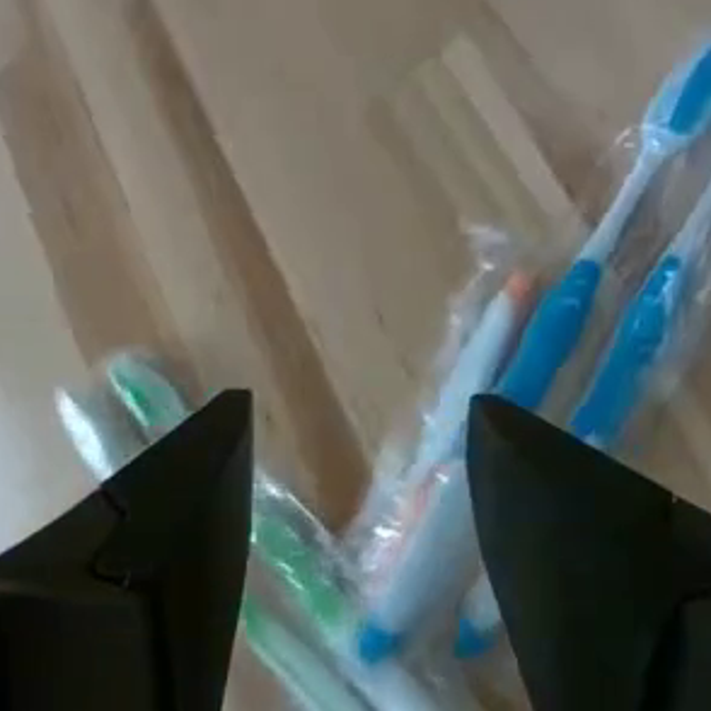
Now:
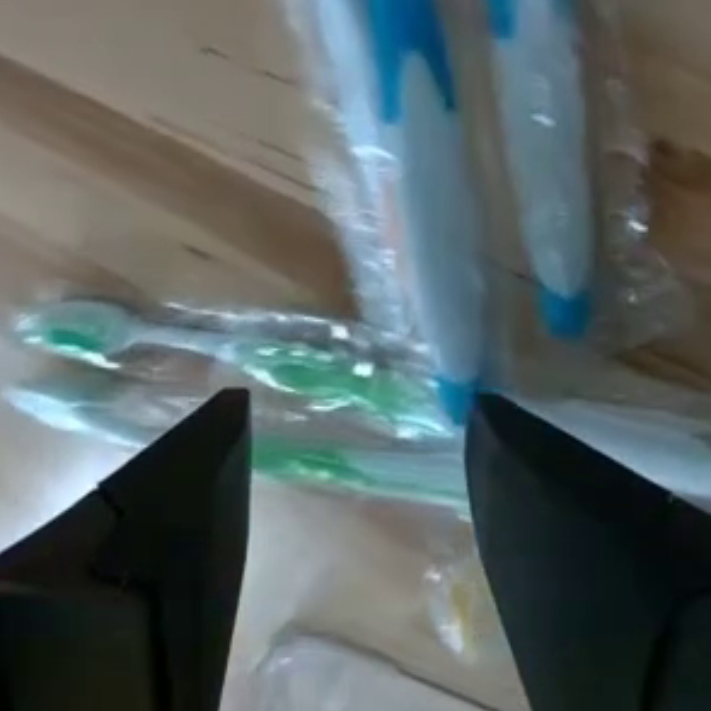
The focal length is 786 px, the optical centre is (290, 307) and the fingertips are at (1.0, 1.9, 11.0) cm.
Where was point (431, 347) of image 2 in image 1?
[381, 599]
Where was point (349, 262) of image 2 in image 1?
[363, 500]
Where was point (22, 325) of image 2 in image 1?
[107, 361]
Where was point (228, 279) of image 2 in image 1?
[274, 447]
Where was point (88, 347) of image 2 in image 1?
[141, 406]
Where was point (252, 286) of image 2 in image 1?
[285, 463]
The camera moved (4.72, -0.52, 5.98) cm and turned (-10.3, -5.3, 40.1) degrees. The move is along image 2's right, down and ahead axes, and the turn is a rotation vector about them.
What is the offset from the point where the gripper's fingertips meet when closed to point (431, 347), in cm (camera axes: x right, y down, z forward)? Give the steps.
Match in image 1: (381, 599)
Lens distortion: small
With the camera's turn undone = (381, 599) rotated by (10.3, 5.3, -40.1) degrees = (564, 315)
Shift in x = 564 - 431 = 133 px
Pixels from centre = 564 - 290 = 274 px
Depth = (focal length × move right - pixels from centre × move ahead) / shift = (786 × 4.72 - 274 × 5.98) / 133 = (3709.92 - 1638.52) / 133 = 2071.4 / 133 = 15.6 cm
Right of the camera = (x - centre x) × depth / focal length = (431 - 290) × 15.6 / 786 = 2.8 cm
Down from the camera = (y - centre y) × depth / focal length = (347 - 307) × 15.6 / 786 = 0.8 cm
From the fingertips = (right, down, depth) - fingertips = (2.8, 0.8, 15.6) - (1.0, 1.9, 11.0) = (1.8, -1.1, 4.6) cm
Would the fingertips close on that exact spot? no
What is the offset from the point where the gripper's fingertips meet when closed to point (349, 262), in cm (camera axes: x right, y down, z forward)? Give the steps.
Match in image 1: (363, 500)
Lens distortion: small
With the camera's turn undone = (363, 500) rotated by (10.3, 5.3, -40.1) degrees = (490, 252)
Shift in x = 490 - 349 = 141 px
Pixels from centre = 490 - 290 = 200 px
Depth = (focal length × move right - pixels from centre × move ahead) / shift = (786 × 4.72 - 200 × 5.98) / 141 = (3709.92 - 1196) / 141 = 2513.92 / 141 = 17.8 cm
Right of the camera = (x - centre x) × depth / focal length = (349 - 290) × 17.8 / 786 = 1.3 cm
Down from the camera = (y - centre y) × depth / focal length = (262 - 307) × 17.8 / 786 = -1.0 cm
From the fingertips = (right, down, depth) - fingertips = (1.3, -1.0, 17.8) - (1.0, 1.9, 11.0) = (0.3, -2.9, 6.8) cm
Would the fingertips close on that exact spot? no
